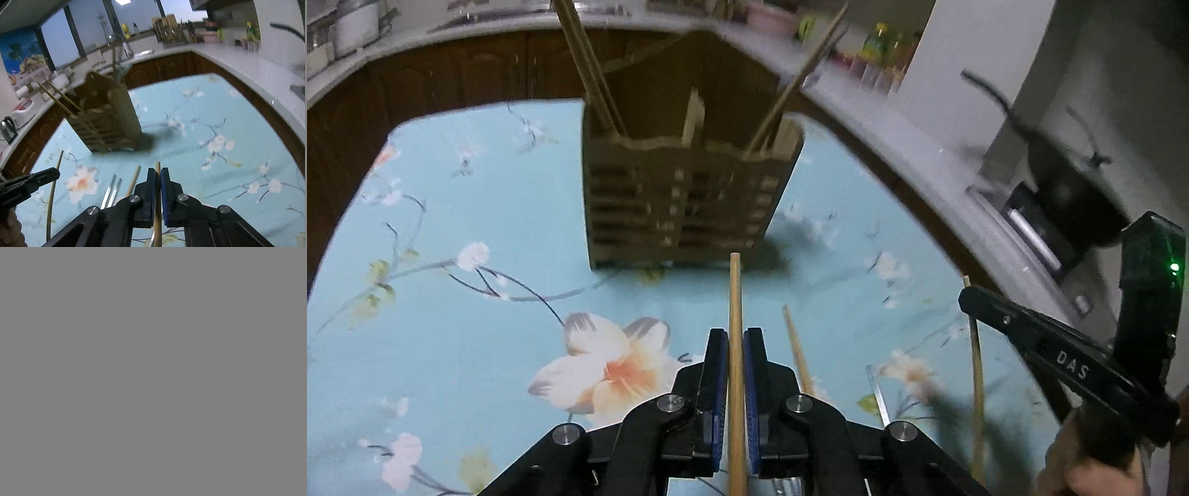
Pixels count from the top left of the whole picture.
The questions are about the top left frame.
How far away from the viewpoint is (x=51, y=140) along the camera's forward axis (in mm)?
487

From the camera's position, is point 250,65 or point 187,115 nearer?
point 187,115

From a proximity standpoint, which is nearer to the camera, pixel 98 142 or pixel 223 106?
pixel 98 142

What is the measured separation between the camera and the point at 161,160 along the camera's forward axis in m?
0.251

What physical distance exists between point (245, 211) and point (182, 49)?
1.266m

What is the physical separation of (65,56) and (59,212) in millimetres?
2393

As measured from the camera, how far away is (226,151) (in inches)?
8.68

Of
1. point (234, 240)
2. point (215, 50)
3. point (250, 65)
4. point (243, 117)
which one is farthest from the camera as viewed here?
point (215, 50)

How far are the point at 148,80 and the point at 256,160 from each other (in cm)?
122.4

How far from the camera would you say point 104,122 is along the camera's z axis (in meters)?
0.260

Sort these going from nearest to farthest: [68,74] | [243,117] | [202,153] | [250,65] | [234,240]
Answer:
[234,240], [202,153], [243,117], [250,65], [68,74]

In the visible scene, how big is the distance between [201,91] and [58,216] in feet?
1.767

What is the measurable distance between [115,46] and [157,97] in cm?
153.6

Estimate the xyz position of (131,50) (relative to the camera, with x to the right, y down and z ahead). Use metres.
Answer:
(-0.272, -0.936, 1.540)

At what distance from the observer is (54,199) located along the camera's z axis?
0.228 m

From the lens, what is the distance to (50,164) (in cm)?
34.8

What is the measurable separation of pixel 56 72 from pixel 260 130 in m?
2.143

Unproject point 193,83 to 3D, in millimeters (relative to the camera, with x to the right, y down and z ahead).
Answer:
(155, -155, 490)

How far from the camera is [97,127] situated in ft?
0.895

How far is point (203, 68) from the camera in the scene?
89.7 cm

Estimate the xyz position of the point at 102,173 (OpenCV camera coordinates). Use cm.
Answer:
(-10.9, 10.5, 26.5)

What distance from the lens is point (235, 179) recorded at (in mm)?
173

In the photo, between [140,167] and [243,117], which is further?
[243,117]
